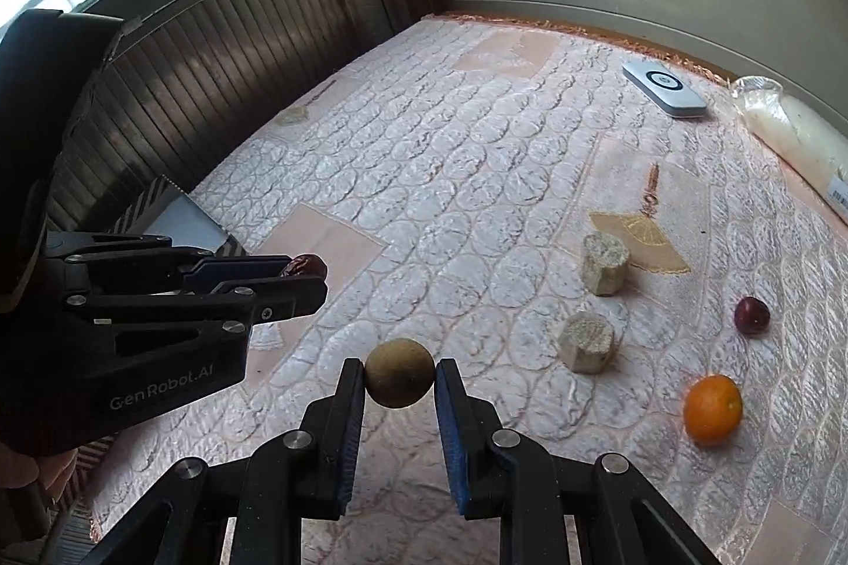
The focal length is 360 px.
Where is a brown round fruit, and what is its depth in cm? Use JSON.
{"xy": [400, 366], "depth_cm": 11.2}
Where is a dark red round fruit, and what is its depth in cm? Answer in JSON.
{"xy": [306, 263], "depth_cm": 17.5}
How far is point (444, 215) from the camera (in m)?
0.24
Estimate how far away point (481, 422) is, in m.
0.09
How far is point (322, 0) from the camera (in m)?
0.49
